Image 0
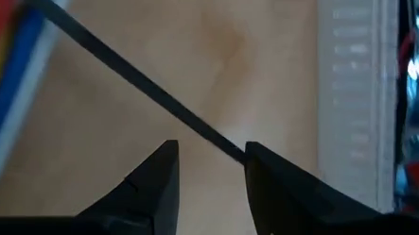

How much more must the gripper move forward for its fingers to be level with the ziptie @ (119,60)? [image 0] 0.015 meters
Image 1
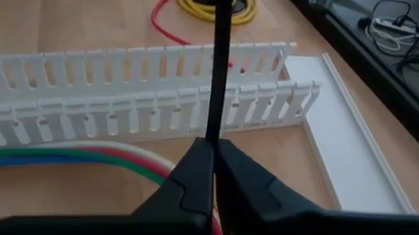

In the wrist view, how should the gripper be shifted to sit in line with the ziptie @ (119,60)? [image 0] left: 0.033 meters, then up: 0.030 meters
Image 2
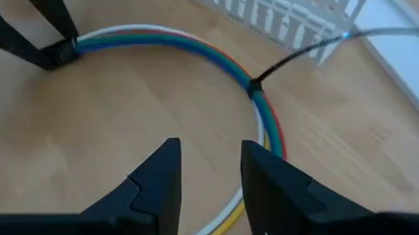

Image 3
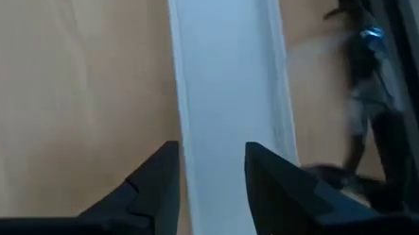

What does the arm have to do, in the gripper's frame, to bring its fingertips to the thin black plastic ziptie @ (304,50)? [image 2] right: 0.091 meters, then up: 0.006 meters, then forward: 0.153 meters
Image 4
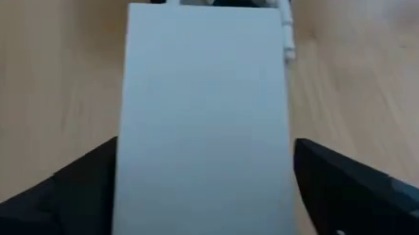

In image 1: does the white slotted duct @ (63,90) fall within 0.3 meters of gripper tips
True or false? true
